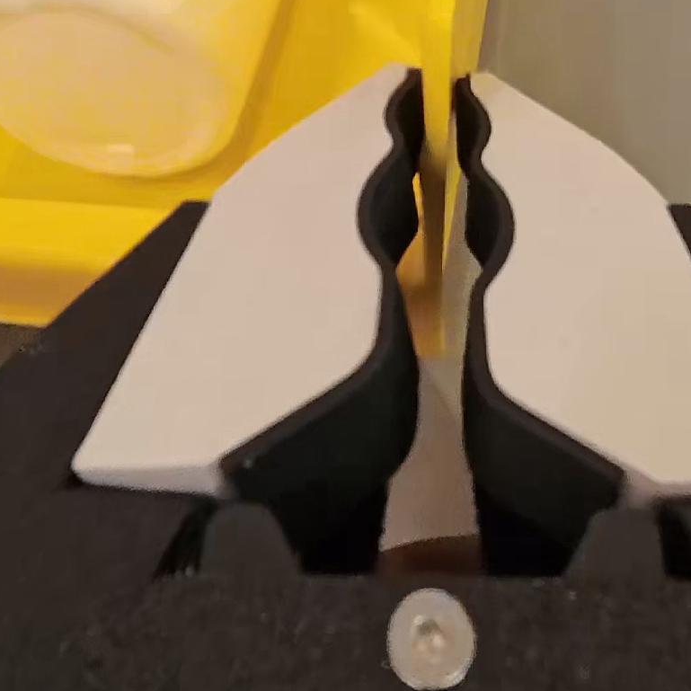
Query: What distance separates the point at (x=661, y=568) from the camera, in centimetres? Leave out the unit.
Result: 6.1
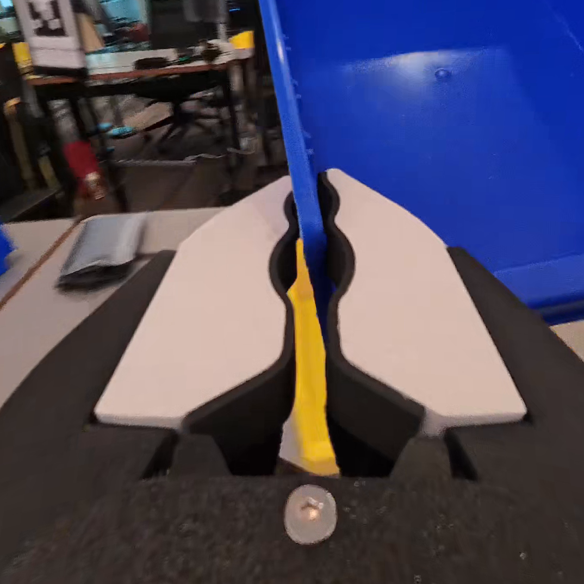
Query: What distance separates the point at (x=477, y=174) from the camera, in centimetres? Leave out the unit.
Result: 21.2
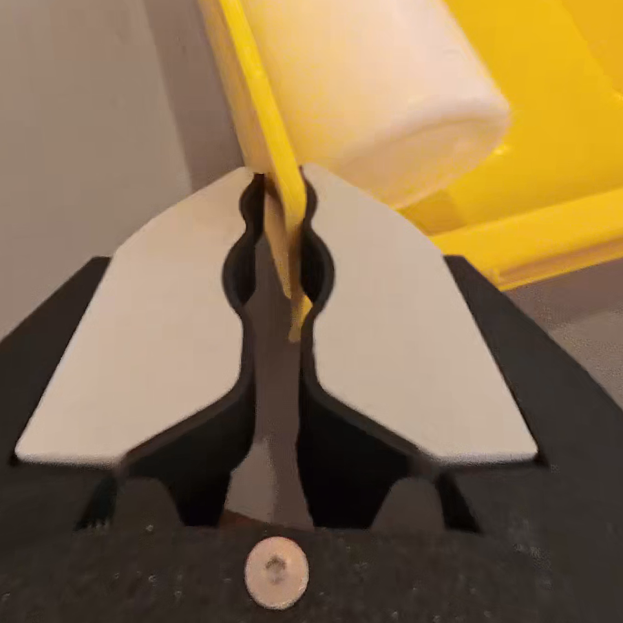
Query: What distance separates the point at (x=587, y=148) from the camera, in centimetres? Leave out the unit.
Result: 23.1
